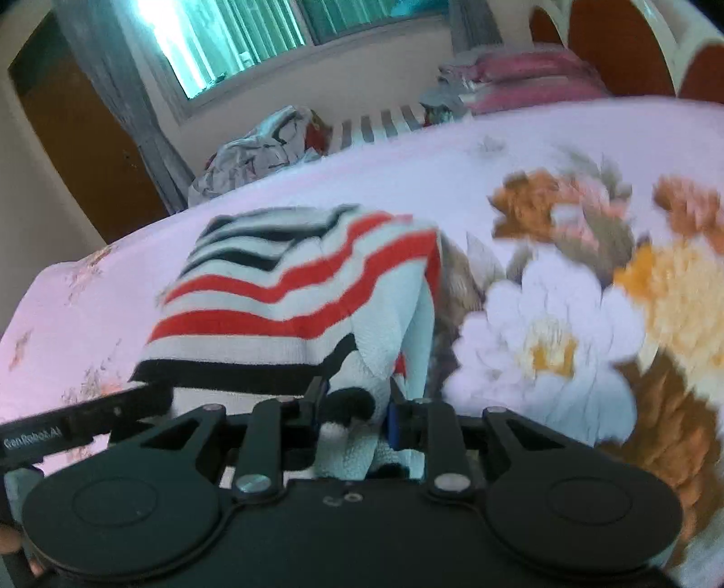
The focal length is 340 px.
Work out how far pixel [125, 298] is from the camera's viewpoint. 39.7 centimetres
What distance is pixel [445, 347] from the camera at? 20.4 centimetres
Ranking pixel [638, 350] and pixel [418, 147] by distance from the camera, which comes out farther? pixel [418, 147]
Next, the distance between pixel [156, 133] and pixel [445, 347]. 210.8 centimetres
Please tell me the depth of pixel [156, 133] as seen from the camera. 152.5 centimetres
